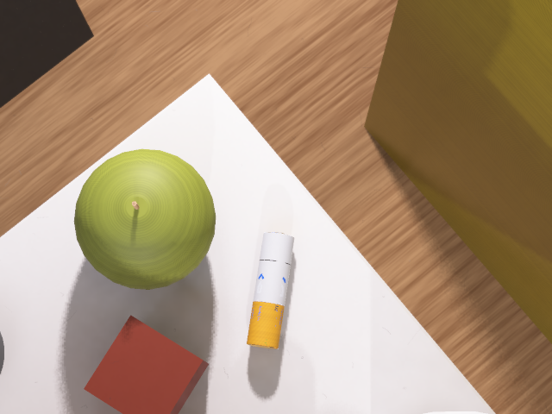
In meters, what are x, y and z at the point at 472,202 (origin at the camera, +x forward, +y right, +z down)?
(1.112, 0.198, -0.005)

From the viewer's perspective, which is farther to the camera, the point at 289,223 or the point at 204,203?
the point at 289,223

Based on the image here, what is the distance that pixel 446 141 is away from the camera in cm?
104.5

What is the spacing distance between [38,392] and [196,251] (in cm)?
13.0

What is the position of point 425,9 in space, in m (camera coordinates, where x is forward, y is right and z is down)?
(0.852, 0.116, -0.152)

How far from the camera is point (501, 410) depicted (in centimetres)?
122.1

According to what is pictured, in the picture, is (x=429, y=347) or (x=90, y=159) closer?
(x=429, y=347)

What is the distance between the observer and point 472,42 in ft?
2.678

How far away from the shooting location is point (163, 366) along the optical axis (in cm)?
58.9

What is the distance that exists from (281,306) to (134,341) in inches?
3.46

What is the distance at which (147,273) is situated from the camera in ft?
1.930

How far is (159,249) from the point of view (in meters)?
0.581

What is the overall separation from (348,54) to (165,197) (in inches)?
29.58

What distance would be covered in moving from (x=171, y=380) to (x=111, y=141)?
727 millimetres

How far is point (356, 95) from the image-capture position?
4.228ft

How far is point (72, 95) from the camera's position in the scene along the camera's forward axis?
1292 millimetres

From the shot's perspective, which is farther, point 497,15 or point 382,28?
point 382,28
